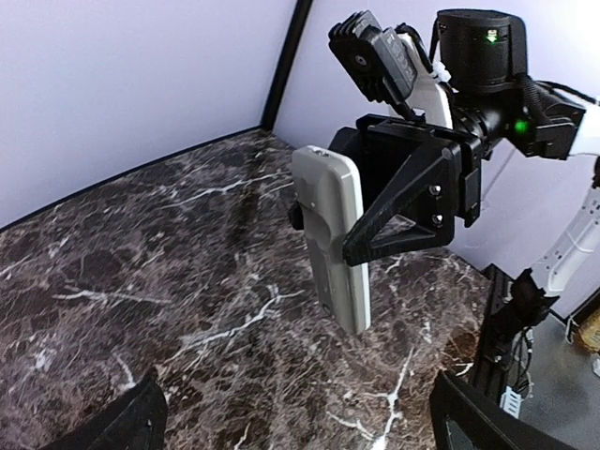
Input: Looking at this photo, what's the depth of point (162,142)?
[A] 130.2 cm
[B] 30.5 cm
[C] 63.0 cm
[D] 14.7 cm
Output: [C] 63.0 cm
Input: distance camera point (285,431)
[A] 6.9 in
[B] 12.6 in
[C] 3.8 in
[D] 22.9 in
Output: [B] 12.6 in
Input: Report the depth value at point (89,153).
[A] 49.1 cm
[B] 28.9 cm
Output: [A] 49.1 cm
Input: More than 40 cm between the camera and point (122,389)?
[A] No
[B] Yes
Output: [A] No
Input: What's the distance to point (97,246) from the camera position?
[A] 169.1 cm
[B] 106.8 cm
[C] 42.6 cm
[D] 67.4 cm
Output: [C] 42.6 cm
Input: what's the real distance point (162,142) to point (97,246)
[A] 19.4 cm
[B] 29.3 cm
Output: [B] 29.3 cm
